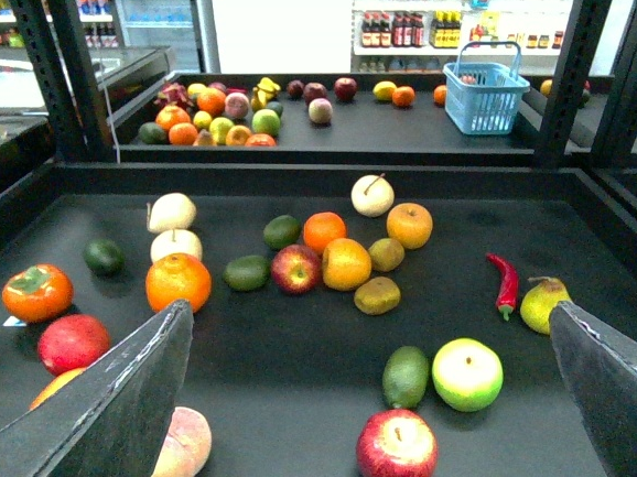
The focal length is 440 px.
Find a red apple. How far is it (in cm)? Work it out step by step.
Position in the image: (397, 445)
Edge pixels: (357, 442), (436, 442)
Apparent size = 436 − 357 = 79 px
True size ≈ 8.1 cm
Depth = focal length × true size / apparent size = 440 × 8.1 / 79 = 45.1 cm
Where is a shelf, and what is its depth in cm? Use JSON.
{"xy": [596, 235], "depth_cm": 86.2}
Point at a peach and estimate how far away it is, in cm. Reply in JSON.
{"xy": [183, 442], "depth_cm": 44.2}
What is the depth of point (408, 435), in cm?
44.3
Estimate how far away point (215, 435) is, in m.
0.511
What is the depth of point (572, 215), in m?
0.924
